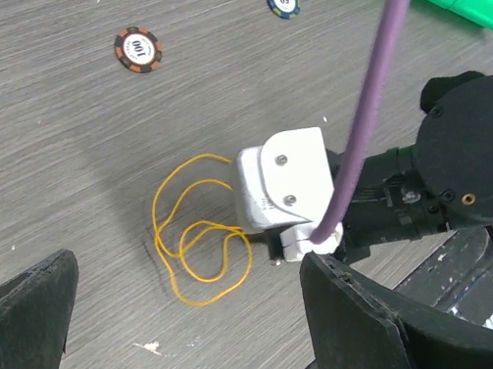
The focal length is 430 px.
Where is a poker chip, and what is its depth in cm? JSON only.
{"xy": [137, 48], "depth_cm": 35.5}
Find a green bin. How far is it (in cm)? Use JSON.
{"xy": [484, 4], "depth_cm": 50.5}
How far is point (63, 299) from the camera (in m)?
0.130
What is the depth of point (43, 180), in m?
0.313
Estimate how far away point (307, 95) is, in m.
0.428
